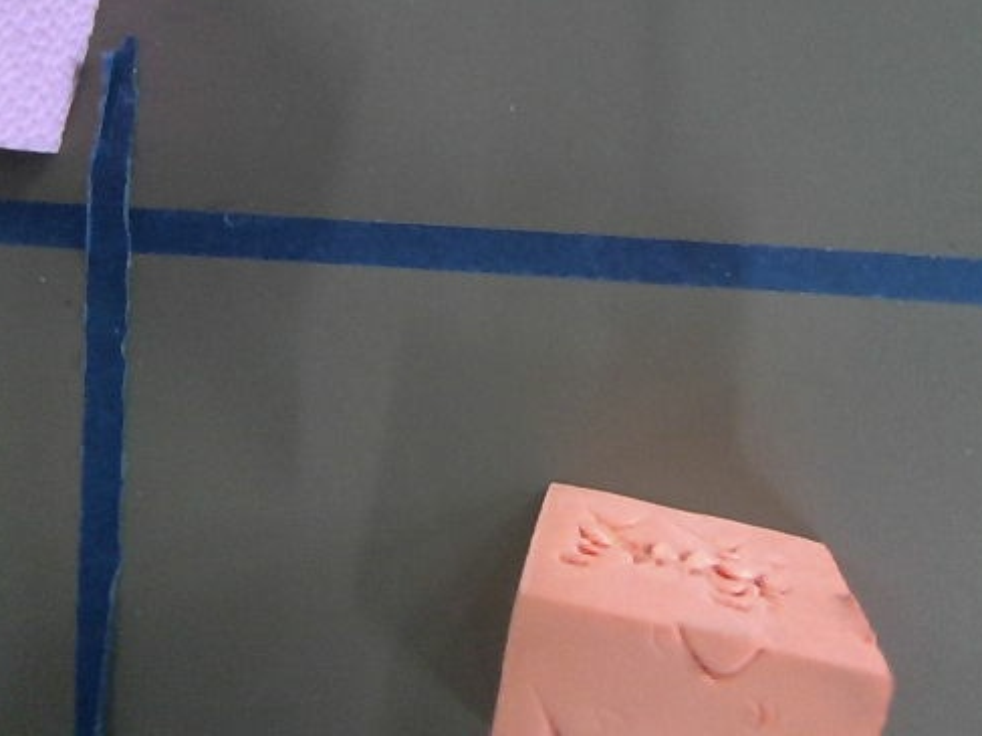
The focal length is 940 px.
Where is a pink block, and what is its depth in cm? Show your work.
Position in the image: (660, 620)
Opposite edges: (515, 607), (889, 670)
Size in pixels = √((889 - 515)² + (670 - 607)²) = 379 px
True size ≈ 6.0 cm
Distance = focal length · true size / size in pixels = 940 · 6.0 / 379 = 14.9 cm
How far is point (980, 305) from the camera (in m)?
0.204
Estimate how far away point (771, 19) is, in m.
0.201
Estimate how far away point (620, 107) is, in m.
0.202
